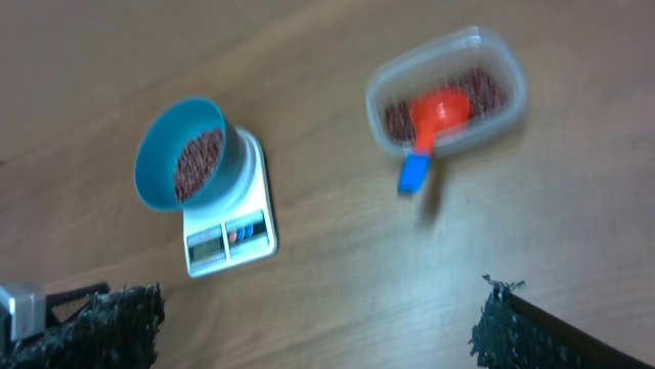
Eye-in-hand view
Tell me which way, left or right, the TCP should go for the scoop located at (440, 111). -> Right.
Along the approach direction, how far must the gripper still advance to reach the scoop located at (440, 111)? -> 29.6 cm.
